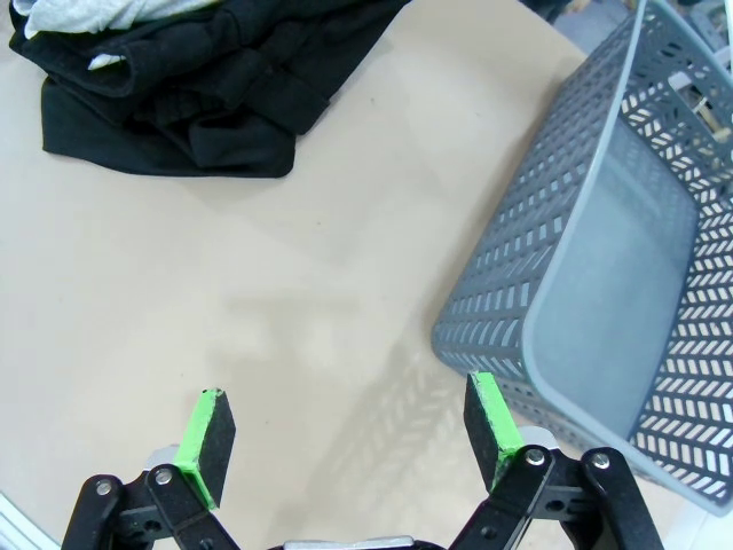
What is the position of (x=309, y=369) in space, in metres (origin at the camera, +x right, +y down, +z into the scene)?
(-0.034, 0.052, 0.245)

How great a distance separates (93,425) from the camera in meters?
0.212

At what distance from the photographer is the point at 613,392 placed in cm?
28.1

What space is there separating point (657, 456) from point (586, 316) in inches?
5.07

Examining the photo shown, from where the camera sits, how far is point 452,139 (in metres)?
0.283

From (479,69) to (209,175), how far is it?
223 mm

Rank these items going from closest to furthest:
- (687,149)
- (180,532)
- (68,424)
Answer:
(180,532)
(68,424)
(687,149)

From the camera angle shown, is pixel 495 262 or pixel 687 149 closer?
pixel 495 262

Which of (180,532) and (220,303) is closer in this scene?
(180,532)

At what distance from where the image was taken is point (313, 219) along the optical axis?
0.839 feet

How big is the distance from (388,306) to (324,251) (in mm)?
52

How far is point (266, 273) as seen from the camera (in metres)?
0.246

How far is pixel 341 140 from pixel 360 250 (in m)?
0.076

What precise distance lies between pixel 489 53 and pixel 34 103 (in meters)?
0.369

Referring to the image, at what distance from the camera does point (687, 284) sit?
308 millimetres

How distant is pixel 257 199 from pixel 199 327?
85 mm

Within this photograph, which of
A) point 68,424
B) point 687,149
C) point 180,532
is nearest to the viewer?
point 180,532

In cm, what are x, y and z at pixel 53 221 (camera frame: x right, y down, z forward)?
(-20.9, -4.1, 22.1)

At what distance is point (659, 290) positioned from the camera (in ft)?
0.998

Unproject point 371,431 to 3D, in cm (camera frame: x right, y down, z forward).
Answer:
(0.3, 9.2, 24.8)

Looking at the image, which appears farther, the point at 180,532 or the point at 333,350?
the point at 333,350

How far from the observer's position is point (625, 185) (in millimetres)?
309

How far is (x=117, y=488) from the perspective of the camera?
0.082 meters
